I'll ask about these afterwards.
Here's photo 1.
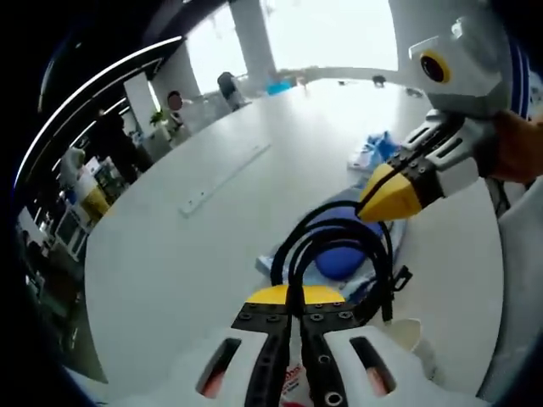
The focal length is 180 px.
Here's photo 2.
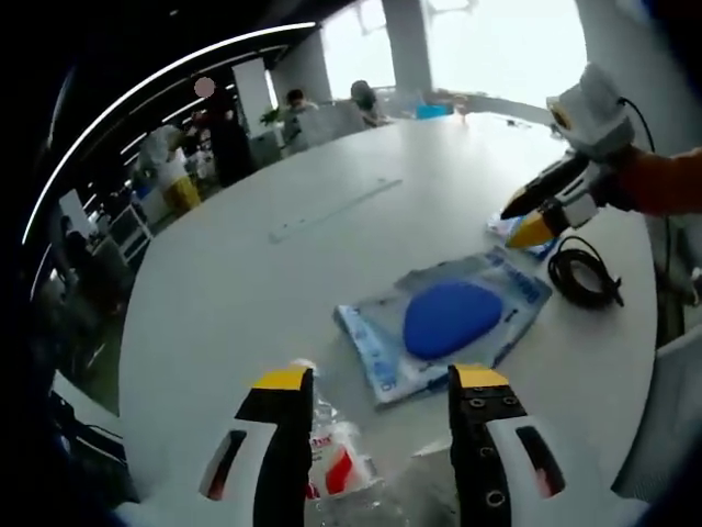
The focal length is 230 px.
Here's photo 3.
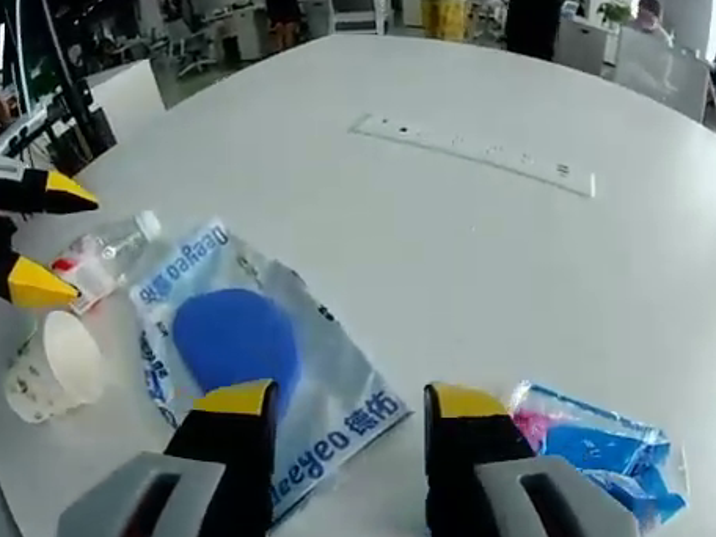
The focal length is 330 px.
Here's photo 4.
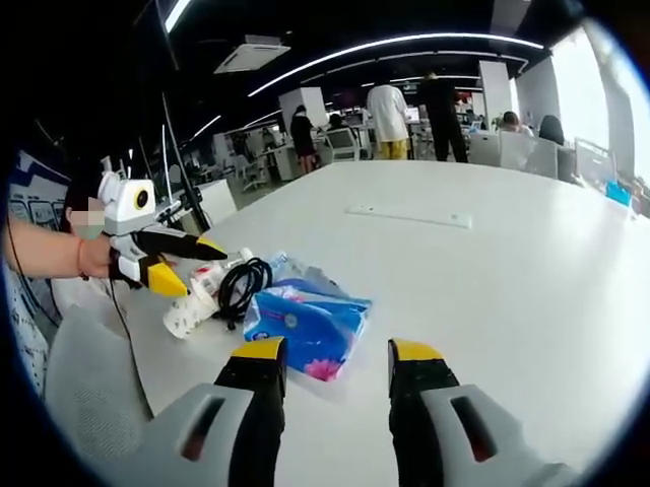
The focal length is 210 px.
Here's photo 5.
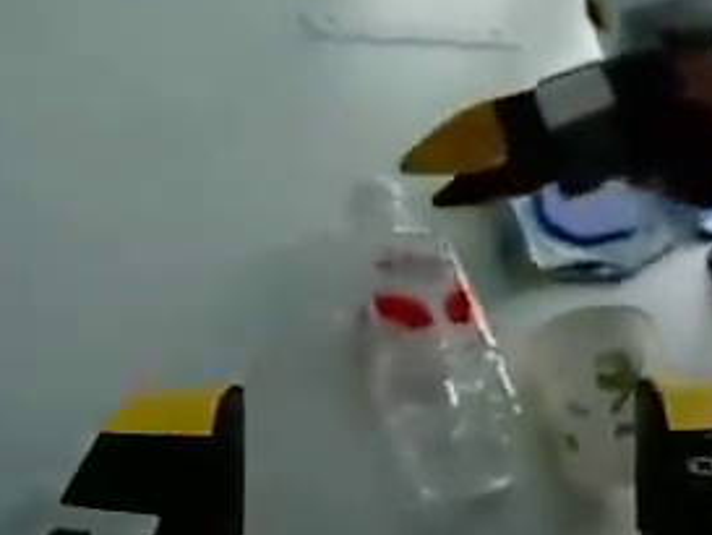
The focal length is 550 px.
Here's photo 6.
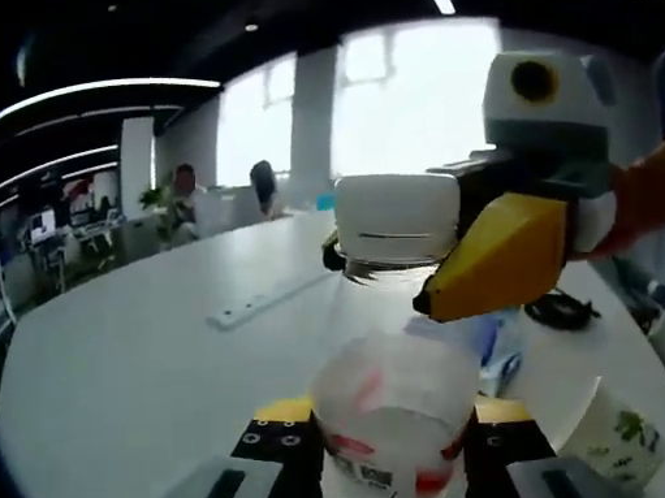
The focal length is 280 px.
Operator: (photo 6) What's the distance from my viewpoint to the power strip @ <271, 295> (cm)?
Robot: 43.1 cm
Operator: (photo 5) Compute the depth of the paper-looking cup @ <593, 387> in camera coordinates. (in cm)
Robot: 23.9 cm
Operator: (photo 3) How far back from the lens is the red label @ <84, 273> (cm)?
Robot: 20.7 cm
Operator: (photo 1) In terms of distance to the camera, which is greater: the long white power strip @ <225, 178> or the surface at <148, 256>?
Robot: the long white power strip @ <225, 178>
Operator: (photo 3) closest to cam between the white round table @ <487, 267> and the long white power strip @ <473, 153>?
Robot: the white round table
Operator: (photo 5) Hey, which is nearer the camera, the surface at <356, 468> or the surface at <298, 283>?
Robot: the surface at <356, 468>
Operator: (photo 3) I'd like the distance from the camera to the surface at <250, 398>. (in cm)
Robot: 9.6 cm
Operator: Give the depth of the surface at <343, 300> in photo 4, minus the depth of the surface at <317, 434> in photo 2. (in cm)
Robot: 13.6 cm
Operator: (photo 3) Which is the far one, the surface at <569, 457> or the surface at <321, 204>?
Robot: the surface at <321, 204>
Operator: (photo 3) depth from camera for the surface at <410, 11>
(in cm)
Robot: 384.5 cm
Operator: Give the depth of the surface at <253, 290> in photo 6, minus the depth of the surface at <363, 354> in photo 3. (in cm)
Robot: 26.4 cm
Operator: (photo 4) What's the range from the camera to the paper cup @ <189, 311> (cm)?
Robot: 24.6 cm
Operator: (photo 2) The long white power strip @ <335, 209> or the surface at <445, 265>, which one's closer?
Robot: the surface at <445, 265>
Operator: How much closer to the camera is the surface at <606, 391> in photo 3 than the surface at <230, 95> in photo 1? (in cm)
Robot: 125.5 cm
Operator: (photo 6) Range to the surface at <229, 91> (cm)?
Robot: 370.1 cm
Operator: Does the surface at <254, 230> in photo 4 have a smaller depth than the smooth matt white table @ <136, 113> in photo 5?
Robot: no
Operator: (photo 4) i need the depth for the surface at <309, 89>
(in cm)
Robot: 439.3 cm
